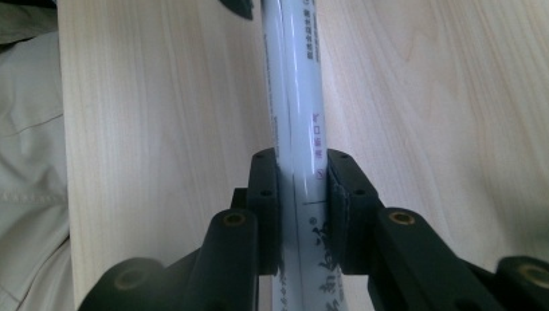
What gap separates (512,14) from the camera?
18.8cm

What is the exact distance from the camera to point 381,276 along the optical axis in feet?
0.216

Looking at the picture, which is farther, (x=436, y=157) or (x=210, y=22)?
(x=210, y=22)

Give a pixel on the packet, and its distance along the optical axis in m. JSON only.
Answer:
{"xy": [291, 81], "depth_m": 0.075}

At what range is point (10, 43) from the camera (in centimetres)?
29.6

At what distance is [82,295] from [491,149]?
0.265 m

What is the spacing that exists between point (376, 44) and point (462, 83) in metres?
0.059

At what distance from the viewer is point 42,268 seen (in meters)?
0.259

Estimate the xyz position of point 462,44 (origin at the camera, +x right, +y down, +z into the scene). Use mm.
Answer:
(121, -72, 187)

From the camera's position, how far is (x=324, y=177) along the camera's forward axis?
7.7cm

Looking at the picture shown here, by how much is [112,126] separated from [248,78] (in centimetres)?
9.9

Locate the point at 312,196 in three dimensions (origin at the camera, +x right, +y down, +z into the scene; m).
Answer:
(0.010, 0.010, 0.075)

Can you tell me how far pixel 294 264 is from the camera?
75 millimetres

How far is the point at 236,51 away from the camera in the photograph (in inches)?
7.90

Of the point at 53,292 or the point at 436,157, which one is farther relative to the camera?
the point at 53,292

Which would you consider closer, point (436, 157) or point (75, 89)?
point (436, 157)

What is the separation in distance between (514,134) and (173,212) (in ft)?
0.700

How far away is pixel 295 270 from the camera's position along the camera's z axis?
0.075m
